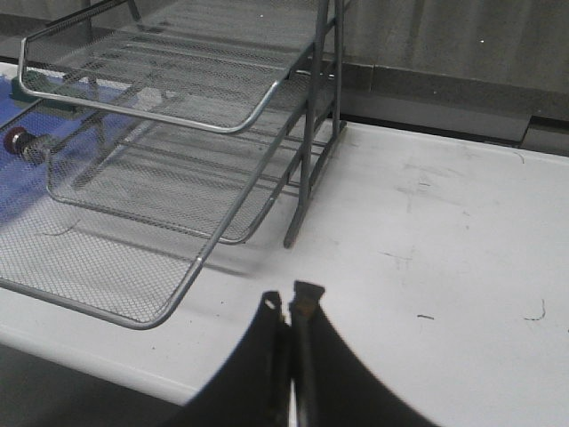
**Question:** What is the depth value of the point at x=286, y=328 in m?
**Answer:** Roughly 0.094 m from the viewpoint.

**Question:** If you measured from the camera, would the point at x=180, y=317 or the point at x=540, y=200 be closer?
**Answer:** The point at x=180, y=317, by the look of it.

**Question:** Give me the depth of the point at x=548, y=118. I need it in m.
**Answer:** 0.563 m, roughly.

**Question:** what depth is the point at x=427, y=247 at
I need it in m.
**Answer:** Somewhere near 0.461 m.

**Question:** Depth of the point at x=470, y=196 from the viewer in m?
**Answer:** Maybe 0.524 m.

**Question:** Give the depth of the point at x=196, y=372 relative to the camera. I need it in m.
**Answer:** I'd estimate 0.355 m.

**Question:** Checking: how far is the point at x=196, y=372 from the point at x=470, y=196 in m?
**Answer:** About 0.368 m.

